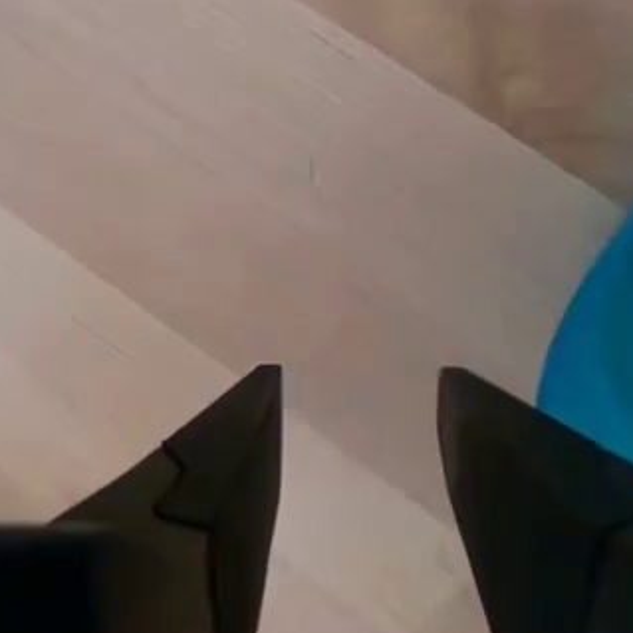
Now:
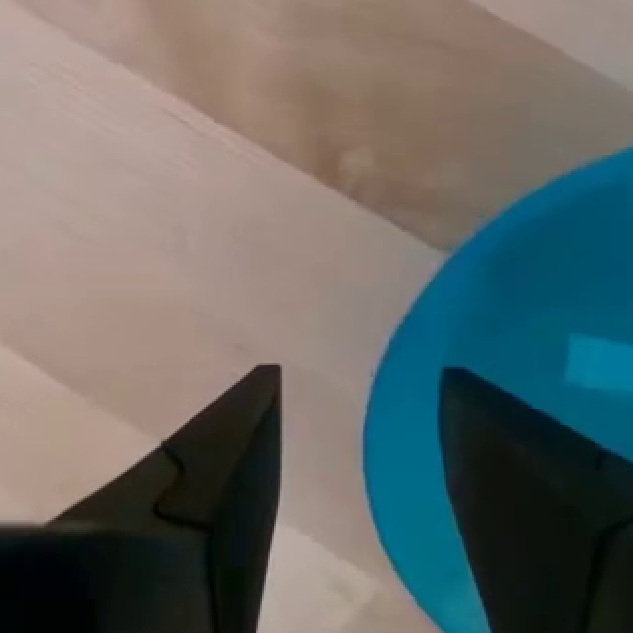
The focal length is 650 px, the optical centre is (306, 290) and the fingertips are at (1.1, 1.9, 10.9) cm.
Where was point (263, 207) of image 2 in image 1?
[408, 141]
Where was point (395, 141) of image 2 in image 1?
[569, 69]
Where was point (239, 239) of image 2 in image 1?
[377, 175]
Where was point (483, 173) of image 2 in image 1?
out of view
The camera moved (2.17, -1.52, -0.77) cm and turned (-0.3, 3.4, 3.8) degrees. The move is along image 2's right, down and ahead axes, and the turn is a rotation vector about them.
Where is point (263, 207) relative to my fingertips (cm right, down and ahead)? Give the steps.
Same point in image 1: (408, 141)
Lens distortion: small
Without the rotation = (408, 141) rotated by (0.3, -3.4, -3.8) degrees = (359, 133)
Parallax in x = 359 - 263 = 96 px
Pixels from centre = 359 - 306 = 53 px
Depth = (focal length * move right - pixels from centre * move ahead) / parallax = (650 * 2.17 - 53 * (-0.77)) / 96 = (1410.5 - (-40.81)) / 96 = 1451.31 / 96 = 15.1 cm
Right of the camera = (x - centre x) * depth / focal length = (263 - 306) * 15.1 / 650 = -1.0 cm
Down from the camera = (y - centre y) * depth / focal length = (207 - 290) * 15.1 / 650 = -1.9 cm
Offset = (right, down, depth) - fingertips = (-1.0, -1.9, 15.1) - (1.1, 1.9, 10.9) = (-2.1, -3.8, 4.2) cm
Would closing now pinch that exact spot? no
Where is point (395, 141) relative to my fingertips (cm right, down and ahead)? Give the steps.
Same point in image 1: (569, 69)
Lens distortion: small
Without the rotation = (569, 69) rotated by (0.3, -3.4, -3.8) degrees = (511, 55)
Parallax in x = 511 - 395 = 116 px
Pixels from centre = 511 - 306 = 205 px
Depth = (focal length * move right - pixels from centre * move ahead) / parallax = (650 * 2.17 - 205 * (-0.77)) / 116 = (1410.5 - (-157.85)) / 116 = 1568.35 / 116 = 13.5 cm
Right of the camera = (x - centre x) * depth / focal length = (395 - 306) * 13.5 / 650 = 1.8 cm
Down from the camera = (y - centre y) * depth / focal length = (141 - 290) * 13.5 / 650 = -3.1 cm
Offset = (right, down, depth) - fingertips = (1.8, -3.1, 13.5) - (1.1, 1.9, 10.9) = (0.7, -5.0, 2.6) cm
Would closing now pinch that exact spot? no
